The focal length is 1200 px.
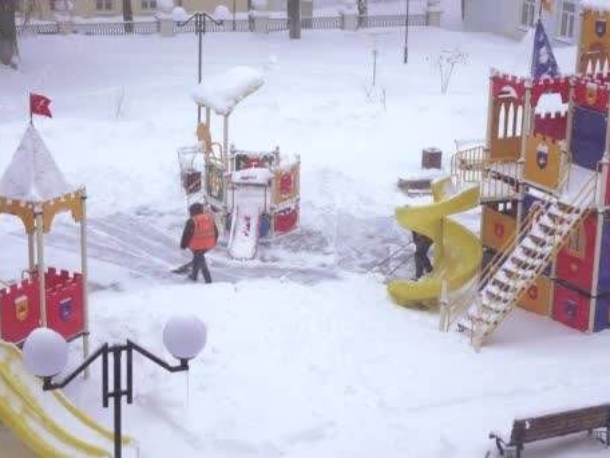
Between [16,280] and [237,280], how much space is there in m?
4.02

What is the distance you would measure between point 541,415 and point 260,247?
1029cm

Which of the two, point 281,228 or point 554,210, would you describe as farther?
point 281,228

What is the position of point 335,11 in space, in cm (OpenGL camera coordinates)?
(148, 1066, -5884)

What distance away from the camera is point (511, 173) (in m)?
21.3

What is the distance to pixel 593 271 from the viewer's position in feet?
64.9

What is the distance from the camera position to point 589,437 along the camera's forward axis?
15924mm

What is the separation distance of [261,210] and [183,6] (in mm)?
31773

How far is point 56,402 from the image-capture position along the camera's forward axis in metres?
15.7

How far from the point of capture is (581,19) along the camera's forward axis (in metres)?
22.1

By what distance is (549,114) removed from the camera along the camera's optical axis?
74.3ft

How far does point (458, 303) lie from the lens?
68.2 ft

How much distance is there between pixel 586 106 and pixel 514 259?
344cm

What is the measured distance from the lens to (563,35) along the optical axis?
43.0 meters

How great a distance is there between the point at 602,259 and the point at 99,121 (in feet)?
54.1

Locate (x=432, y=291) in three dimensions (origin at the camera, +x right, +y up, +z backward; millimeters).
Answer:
(2200, -1071, -20644)

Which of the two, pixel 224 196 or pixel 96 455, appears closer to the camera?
pixel 96 455

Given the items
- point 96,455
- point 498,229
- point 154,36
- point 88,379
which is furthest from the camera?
point 154,36

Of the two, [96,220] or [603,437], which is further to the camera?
[96,220]

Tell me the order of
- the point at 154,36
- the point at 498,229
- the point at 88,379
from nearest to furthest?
the point at 88,379 < the point at 498,229 < the point at 154,36

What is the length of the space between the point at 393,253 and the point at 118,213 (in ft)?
20.6

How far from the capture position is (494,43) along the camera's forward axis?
44899 mm

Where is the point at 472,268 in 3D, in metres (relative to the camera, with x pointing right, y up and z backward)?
(2.97, -0.70, -21.22)
